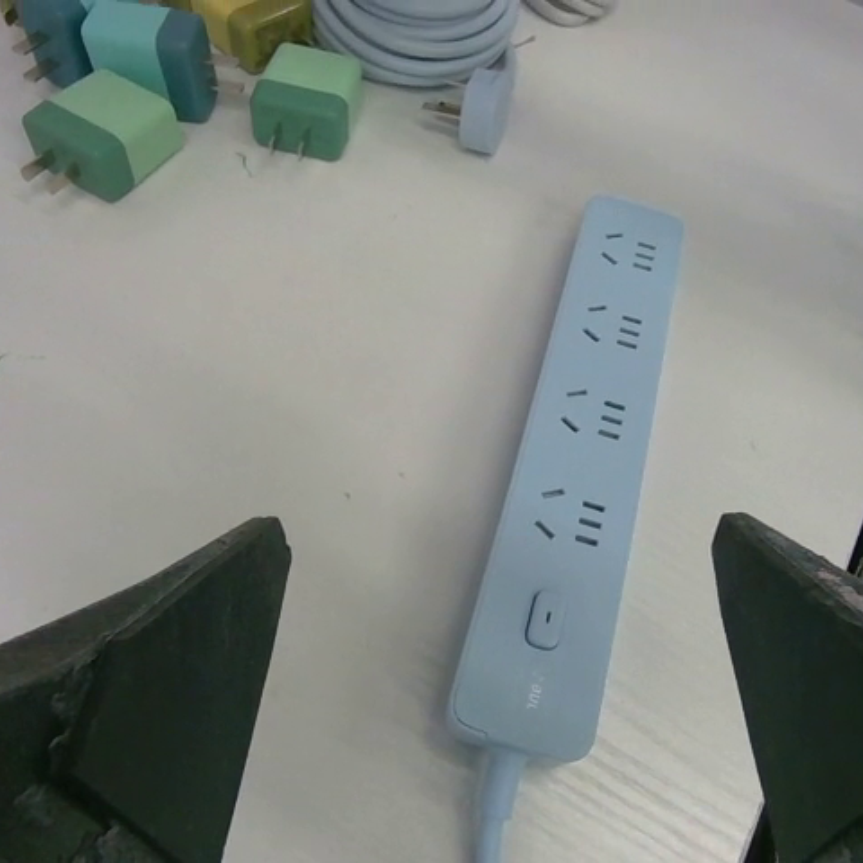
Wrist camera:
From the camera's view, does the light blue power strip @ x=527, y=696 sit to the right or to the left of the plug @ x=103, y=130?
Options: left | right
right
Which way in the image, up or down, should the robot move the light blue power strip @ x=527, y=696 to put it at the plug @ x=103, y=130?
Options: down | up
up
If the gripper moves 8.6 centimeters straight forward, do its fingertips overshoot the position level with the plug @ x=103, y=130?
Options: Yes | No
No
